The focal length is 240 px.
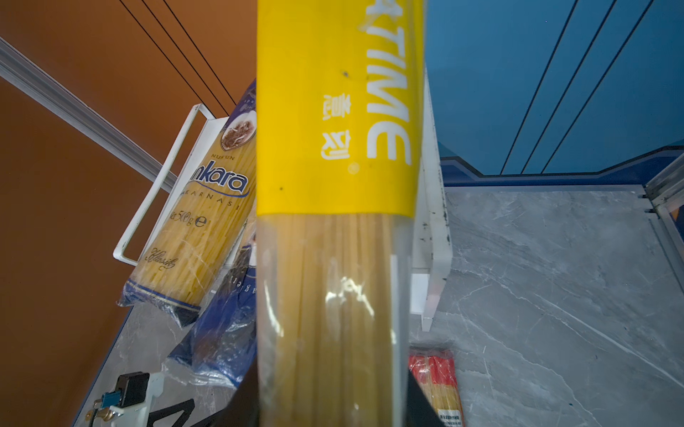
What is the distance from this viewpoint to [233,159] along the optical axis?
235 millimetres

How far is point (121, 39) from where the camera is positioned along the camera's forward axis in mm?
417

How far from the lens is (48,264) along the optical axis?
1.791 ft

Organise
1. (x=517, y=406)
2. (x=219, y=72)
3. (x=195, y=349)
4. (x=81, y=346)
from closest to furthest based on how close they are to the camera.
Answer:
(x=195, y=349) → (x=517, y=406) → (x=219, y=72) → (x=81, y=346)

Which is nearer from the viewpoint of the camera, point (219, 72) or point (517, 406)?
point (517, 406)

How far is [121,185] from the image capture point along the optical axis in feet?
2.220

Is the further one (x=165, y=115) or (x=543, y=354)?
(x=165, y=115)

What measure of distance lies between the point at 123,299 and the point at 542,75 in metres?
0.554

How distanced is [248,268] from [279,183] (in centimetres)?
11.8

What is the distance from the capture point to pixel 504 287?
1.422 ft

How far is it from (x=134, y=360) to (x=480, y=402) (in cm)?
73.1

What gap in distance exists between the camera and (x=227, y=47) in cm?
39.4

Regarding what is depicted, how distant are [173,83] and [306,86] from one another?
547mm

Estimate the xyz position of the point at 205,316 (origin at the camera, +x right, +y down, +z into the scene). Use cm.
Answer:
(-8.5, 6.8, 16.0)

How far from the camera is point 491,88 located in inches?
14.70

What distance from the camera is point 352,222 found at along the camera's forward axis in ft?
0.199

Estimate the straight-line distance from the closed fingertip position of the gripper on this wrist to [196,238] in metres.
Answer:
0.156

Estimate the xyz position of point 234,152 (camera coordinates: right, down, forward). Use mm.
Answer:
(-98, -50, 239)

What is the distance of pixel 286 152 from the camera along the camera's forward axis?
2.67 inches

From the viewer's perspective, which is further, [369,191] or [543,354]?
[543,354]

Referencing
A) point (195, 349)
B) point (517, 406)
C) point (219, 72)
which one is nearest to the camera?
point (195, 349)

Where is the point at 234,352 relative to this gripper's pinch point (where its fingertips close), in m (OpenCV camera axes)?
(-0.056, 0.028, 0.043)

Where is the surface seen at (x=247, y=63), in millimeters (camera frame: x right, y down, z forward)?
(-148, -231, 412)

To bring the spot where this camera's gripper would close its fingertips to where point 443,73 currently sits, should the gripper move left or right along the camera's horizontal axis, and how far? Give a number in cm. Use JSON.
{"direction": "right", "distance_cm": 16.9}

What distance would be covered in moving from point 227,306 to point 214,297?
0.064 feet

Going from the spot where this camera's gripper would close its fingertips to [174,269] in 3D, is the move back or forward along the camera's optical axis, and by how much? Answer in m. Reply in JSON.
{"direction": "forward", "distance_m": 0.093}

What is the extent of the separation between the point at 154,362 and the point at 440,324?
634mm
